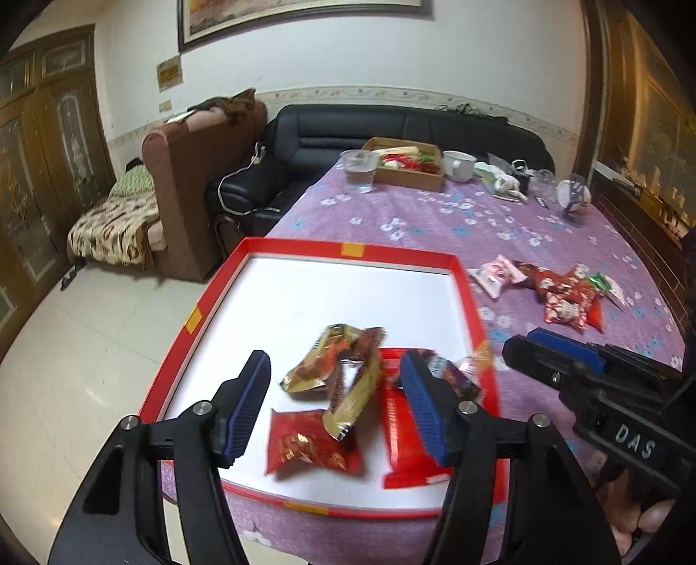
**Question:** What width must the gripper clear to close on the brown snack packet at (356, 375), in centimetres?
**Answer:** 2.5 centimetres

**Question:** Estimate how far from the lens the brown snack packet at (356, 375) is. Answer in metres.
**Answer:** 0.142 metres

